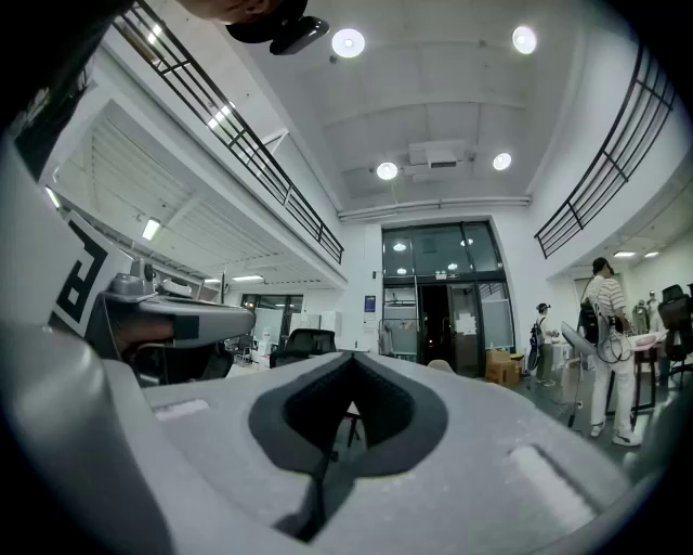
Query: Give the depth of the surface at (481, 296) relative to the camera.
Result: Somewhere near 395 centimeters.
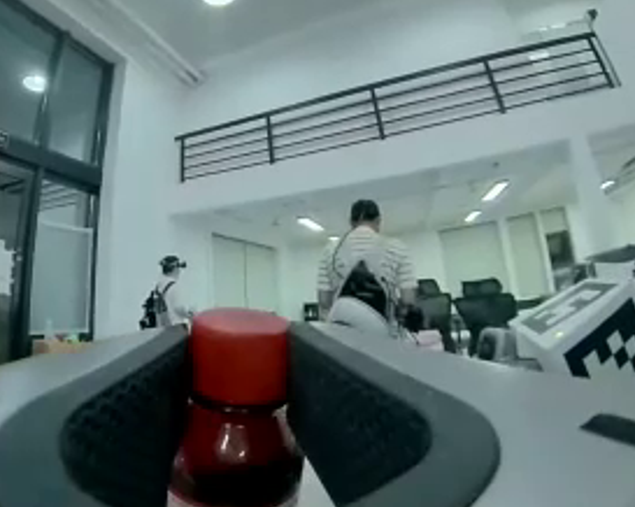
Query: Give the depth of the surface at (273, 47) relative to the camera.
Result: Somewhere near 551 centimeters.
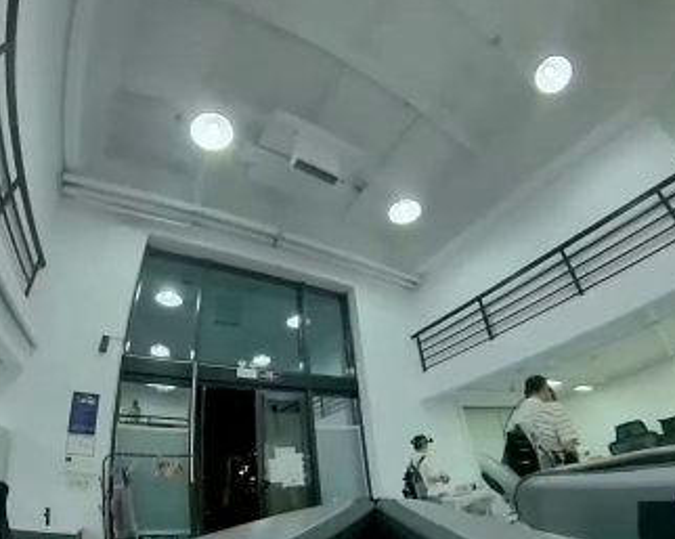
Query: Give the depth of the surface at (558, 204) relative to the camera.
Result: Somewhere near 473 centimeters.
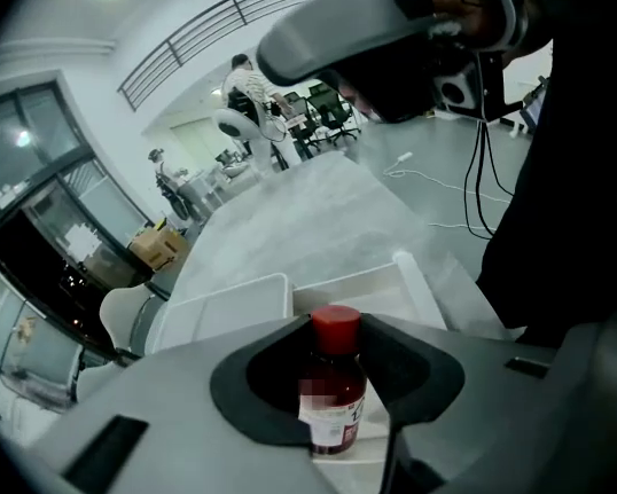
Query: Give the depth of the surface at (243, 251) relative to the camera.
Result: Somewhere near 48 centimeters.
